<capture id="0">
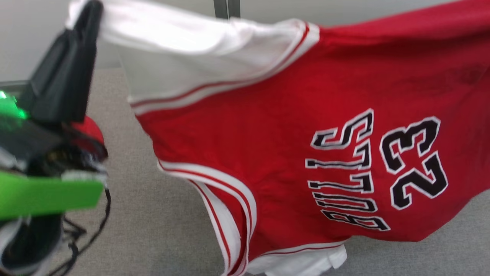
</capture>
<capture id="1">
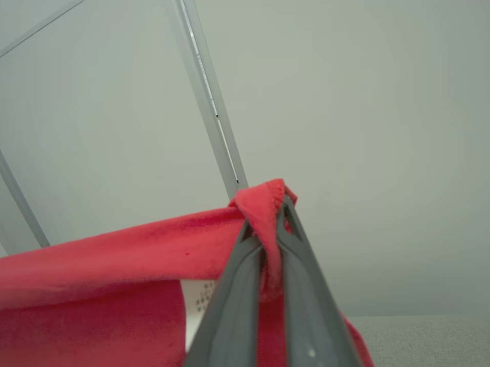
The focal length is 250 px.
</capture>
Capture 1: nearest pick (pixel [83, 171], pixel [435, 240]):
Pixel [435, 240].
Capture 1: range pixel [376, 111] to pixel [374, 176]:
16.6 cm.
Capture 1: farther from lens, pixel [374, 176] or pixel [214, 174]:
Pixel [214, 174].
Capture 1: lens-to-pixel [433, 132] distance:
55.6 cm.
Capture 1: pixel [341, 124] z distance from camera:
61.9 cm.
